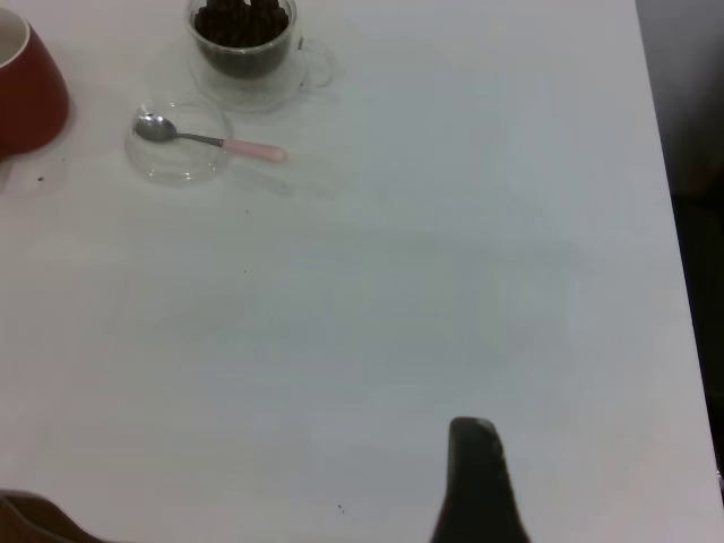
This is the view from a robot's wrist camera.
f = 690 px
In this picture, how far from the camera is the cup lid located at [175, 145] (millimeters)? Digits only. 574
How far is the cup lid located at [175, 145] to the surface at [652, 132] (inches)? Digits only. 16.1
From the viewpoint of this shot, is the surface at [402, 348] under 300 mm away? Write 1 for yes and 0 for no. 0
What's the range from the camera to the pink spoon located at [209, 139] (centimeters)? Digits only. 57.8
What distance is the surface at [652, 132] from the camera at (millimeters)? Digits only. 606
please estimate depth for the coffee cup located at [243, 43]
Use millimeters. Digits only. 556
